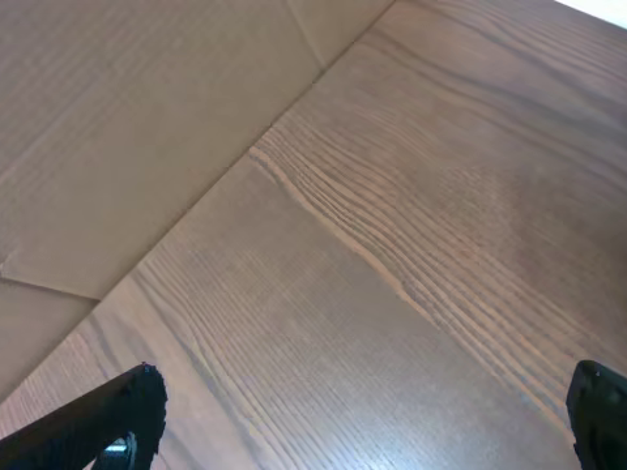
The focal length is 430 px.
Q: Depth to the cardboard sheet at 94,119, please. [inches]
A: I'd estimate 15.6in.
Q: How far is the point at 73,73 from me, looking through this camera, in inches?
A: The depth is 14.3in.
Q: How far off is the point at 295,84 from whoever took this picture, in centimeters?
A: I'd say 50.2cm.
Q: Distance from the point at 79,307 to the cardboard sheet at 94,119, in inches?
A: The distance is about 8.9in.
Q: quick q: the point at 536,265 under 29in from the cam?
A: Yes
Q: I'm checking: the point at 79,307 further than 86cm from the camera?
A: No
